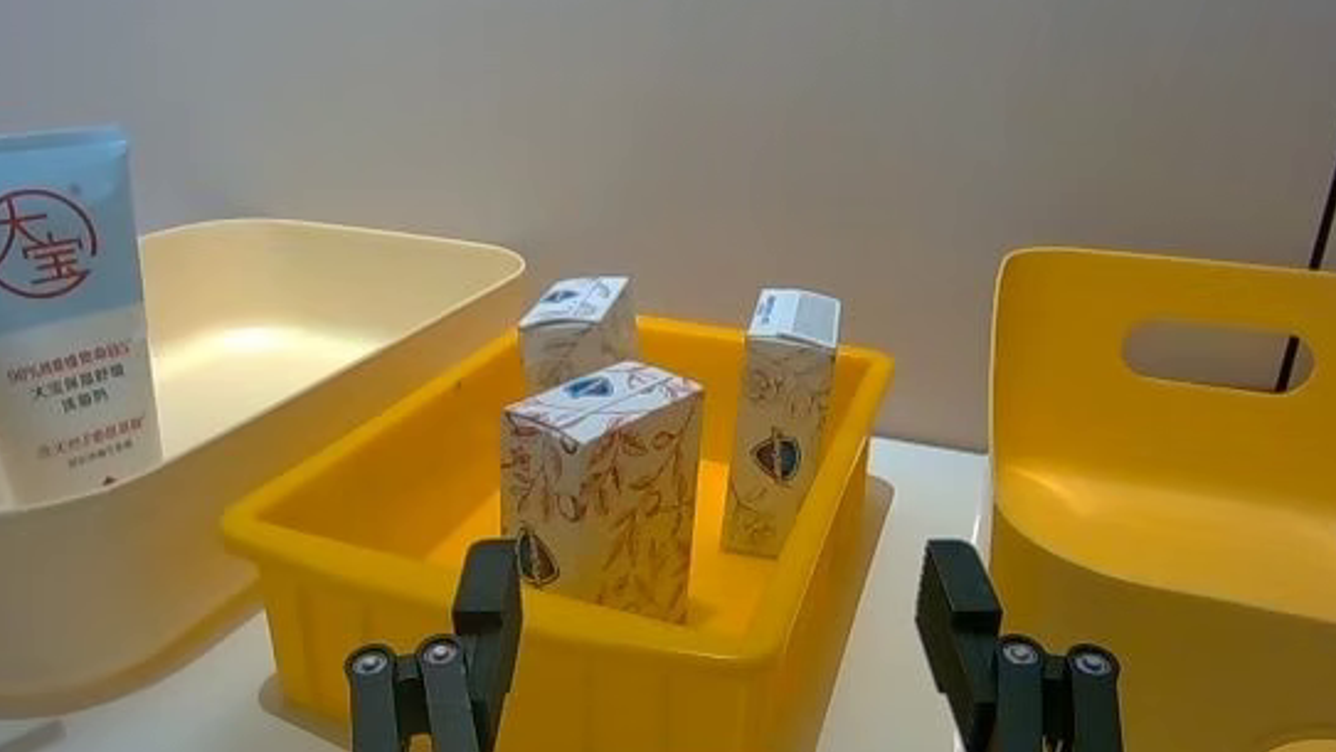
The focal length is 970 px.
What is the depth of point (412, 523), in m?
0.391
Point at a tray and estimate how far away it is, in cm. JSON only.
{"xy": [289, 326], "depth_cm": 63.8}
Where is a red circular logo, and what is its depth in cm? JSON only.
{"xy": [35, 242], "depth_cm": 33.4}
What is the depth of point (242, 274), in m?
0.631
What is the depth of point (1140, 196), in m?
0.446
